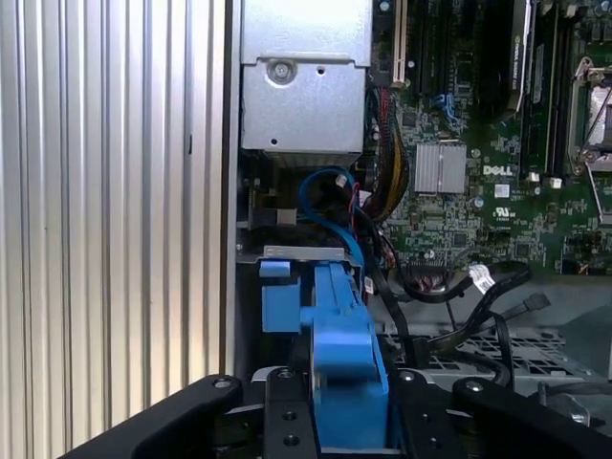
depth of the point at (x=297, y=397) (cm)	10
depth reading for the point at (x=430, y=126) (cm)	33
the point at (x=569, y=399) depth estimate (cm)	22
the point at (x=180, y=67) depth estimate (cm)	35
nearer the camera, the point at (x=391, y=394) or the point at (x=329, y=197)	point at (x=391, y=394)
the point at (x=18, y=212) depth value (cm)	36
